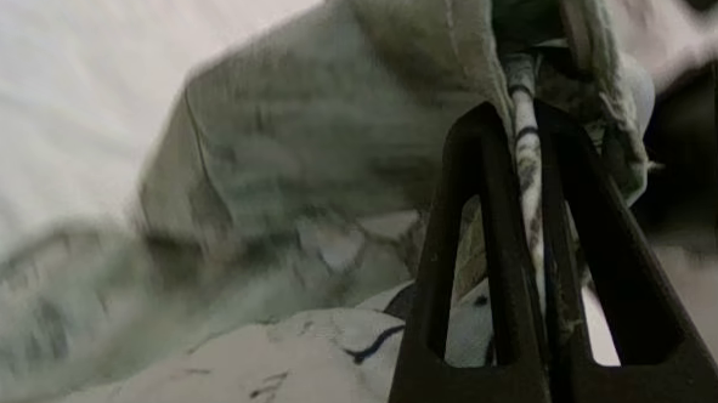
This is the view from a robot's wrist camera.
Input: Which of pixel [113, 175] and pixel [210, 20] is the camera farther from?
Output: Pixel [210, 20] is deeper.
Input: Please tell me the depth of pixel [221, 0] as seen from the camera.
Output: It's about 75.3 cm away.
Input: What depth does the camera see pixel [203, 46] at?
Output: About 69.3 cm from the camera.
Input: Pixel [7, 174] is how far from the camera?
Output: It's 52.1 cm away.
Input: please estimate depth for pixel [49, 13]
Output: Close to 64.0 cm.
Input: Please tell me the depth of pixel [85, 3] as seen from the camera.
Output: Close to 67.0 cm.
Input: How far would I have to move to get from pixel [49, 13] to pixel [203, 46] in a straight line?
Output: They're about 12.2 cm apart.
